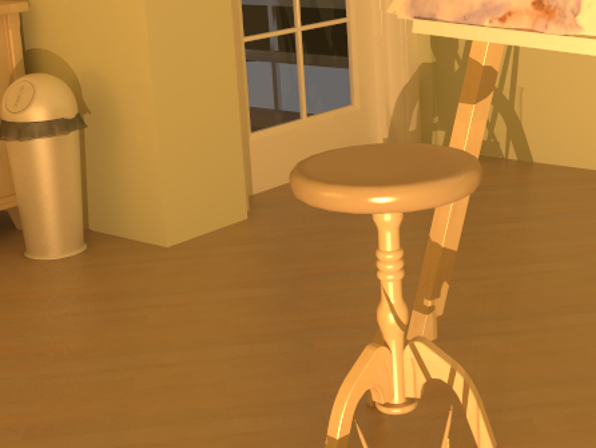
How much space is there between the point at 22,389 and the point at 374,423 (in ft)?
2.65

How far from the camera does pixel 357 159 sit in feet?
7.29

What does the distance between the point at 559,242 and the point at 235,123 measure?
1.07m

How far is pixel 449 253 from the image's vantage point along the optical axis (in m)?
2.68

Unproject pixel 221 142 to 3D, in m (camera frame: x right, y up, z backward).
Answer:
(-0.24, 0.25, -3.69)

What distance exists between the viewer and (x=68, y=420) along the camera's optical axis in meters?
2.50

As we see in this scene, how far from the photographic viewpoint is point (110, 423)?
2.47 m

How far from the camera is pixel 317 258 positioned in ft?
11.1

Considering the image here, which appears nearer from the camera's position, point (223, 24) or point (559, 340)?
point (559, 340)

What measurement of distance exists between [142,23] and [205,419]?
1.39 metres

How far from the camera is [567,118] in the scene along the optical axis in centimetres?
415

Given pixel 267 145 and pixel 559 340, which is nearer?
pixel 559 340

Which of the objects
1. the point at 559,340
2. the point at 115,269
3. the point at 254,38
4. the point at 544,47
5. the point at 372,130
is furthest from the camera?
the point at 372,130

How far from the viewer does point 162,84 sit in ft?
11.4

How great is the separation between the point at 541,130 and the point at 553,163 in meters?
0.13

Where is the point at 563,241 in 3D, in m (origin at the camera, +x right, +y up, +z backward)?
(0.77, -0.05, -3.38)

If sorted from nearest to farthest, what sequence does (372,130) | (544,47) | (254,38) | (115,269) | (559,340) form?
(544,47), (559,340), (115,269), (254,38), (372,130)

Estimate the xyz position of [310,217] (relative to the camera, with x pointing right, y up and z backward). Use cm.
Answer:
(4, 2, -380)

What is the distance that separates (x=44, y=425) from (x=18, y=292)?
878 mm

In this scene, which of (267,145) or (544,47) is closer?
(544,47)

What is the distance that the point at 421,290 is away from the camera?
272 cm

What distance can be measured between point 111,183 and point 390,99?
4.26 feet

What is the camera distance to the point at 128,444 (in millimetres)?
2372
